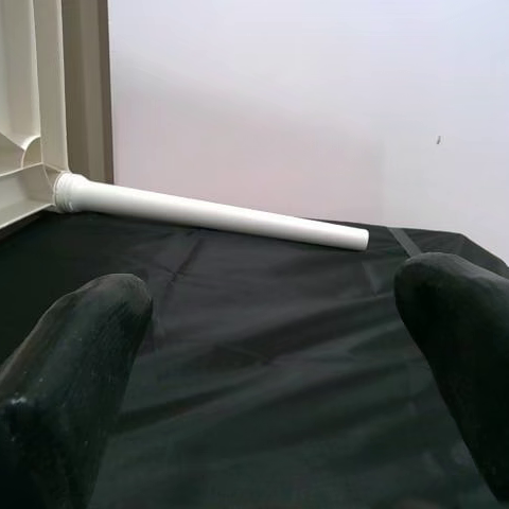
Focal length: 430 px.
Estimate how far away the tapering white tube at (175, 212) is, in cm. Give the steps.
Actual size ≈ 39.0 cm
Edge pixels: (54, 189), (365, 248)
Size in pixels = sqrt((365 - 54)^2 + (248 - 189)^2) = 317 px
Distance = focal length * actual size / size in pixels = 430 * 39.0 / 317 = 52.9 cm
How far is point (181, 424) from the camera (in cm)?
23.6
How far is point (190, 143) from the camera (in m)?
0.707
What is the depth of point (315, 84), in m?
0.673
